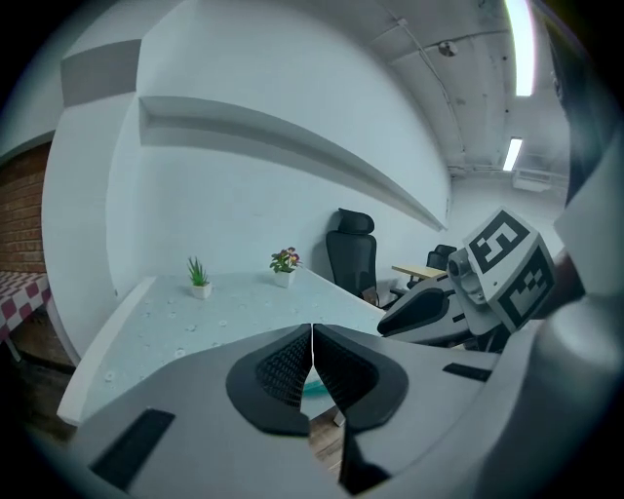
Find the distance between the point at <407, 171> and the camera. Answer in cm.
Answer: 124.2
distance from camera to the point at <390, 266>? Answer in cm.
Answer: 159.1
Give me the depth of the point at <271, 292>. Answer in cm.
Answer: 51.9
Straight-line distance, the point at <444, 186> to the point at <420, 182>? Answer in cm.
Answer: 182.3
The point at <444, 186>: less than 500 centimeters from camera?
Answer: yes
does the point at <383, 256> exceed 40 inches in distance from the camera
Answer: yes
